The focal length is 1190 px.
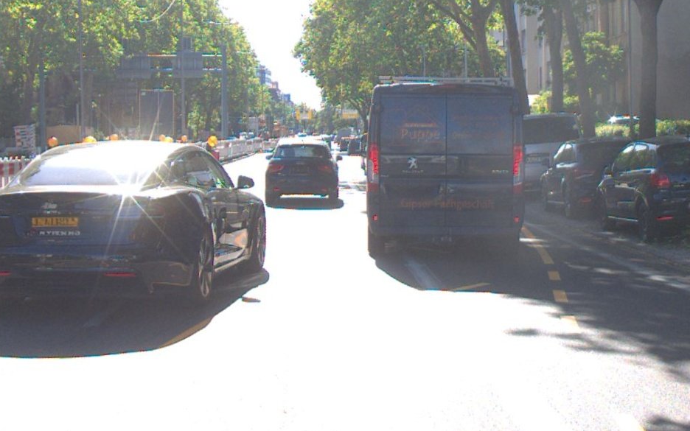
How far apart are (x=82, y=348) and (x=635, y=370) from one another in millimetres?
3918

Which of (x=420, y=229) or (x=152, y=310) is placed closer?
(x=152, y=310)

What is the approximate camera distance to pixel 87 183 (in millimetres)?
10059

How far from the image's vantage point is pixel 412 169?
1462 centimetres

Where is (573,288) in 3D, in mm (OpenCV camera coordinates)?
(2336, 707, 12099)

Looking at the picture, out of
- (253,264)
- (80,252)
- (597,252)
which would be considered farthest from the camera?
(597,252)

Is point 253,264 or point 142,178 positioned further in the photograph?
point 253,264

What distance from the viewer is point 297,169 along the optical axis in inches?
1059

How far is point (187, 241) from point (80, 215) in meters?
0.88

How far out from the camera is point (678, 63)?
6073 cm

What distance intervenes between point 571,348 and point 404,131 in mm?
6307

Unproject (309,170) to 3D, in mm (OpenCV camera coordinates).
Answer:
(-808, -966, 26858)

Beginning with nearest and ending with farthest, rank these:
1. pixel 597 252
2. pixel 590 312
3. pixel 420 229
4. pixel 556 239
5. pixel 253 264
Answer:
1. pixel 590 312
2. pixel 253 264
3. pixel 420 229
4. pixel 597 252
5. pixel 556 239

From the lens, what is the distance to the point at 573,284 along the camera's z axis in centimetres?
1246

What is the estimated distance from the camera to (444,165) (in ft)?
48.0

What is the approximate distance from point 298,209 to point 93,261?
16.1 meters

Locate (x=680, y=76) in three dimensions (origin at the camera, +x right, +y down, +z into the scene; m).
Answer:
(17.43, -6.87, 60.77)

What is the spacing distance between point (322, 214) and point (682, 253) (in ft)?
32.7

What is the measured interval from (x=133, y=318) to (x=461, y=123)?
576 cm

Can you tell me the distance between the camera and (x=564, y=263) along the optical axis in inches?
571

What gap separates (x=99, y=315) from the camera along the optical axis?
10.3 m

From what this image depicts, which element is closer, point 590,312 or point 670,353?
point 670,353

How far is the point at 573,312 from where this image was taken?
1036 centimetres
